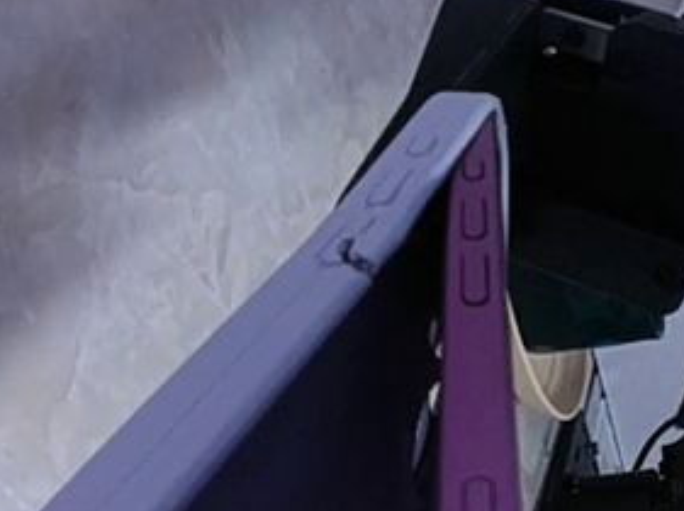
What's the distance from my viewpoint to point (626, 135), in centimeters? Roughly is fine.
Approximately 18 centimeters
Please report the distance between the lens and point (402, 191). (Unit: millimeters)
Approximately 110 millimeters
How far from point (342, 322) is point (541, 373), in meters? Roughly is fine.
Approximately 0.46 meters
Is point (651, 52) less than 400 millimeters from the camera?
Yes
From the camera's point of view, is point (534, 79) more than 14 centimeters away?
Yes
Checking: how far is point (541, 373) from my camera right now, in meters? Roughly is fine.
Approximately 0.53 meters
